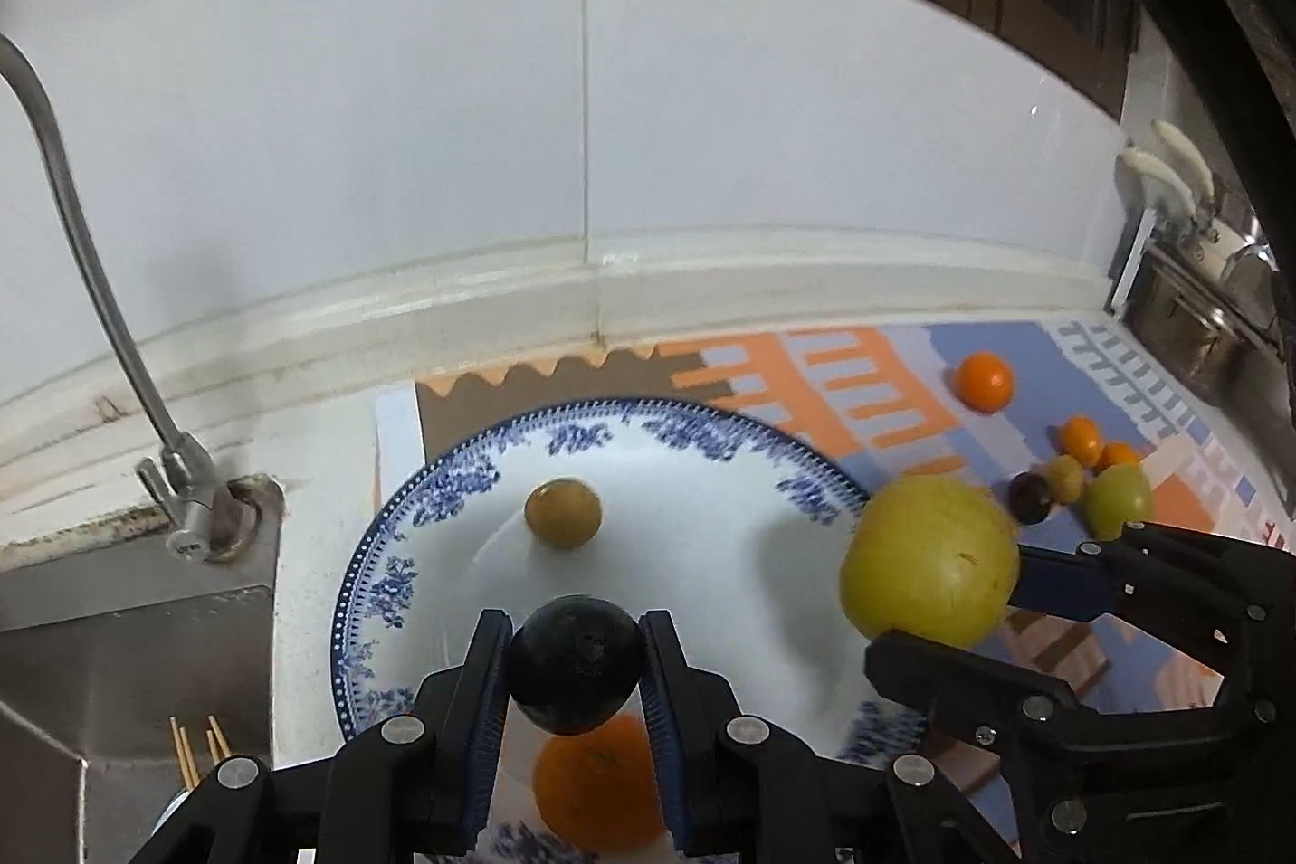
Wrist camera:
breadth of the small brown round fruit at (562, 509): 0.027 metres
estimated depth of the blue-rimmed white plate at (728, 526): 0.219 metres
